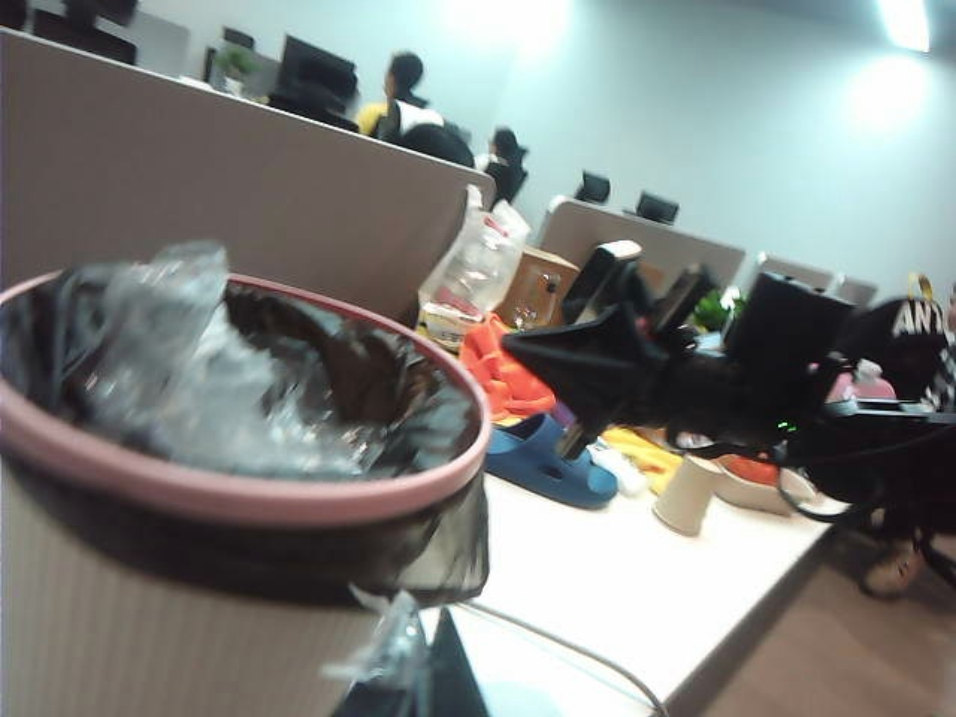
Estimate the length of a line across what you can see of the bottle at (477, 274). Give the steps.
Actual size ≈ 12.4 cm
Edge pixels: (443, 258), (507, 289)
Size in the image = sqrt((507 - 443)^2 + (289 - 258)^2) = 71 px
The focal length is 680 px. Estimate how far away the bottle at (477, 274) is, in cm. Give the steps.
Depth = focal length * actual size / size in the image = 680 * 12.4 / 71 = 118.8 cm
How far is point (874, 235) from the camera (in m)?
4.472
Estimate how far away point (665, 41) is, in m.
5.245
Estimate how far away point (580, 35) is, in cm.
564.0
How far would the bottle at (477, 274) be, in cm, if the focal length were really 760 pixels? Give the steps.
Depth = focal length * actual size / size in the image = 760 * 12.4 / 71 = 132.7 cm
